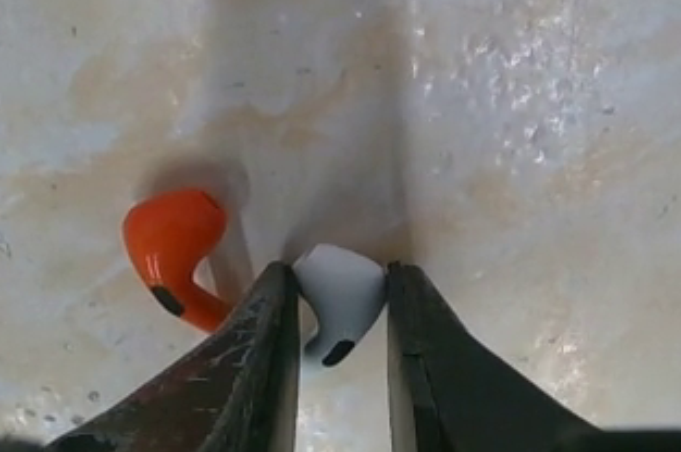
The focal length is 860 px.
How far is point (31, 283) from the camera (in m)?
0.15
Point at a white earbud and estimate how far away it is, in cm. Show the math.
Location: (336, 305)
Edge pixels: (334, 246), (350, 351)
Size in the image = sqrt((350 - 334)^2 + (351 - 246)^2) = 106 px
True size: about 1.9 cm
Depth = focal length * true size / size in the image = 860 * 1.9 / 106 = 15.4 cm
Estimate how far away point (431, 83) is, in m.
0.13
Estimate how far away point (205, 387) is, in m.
0.09
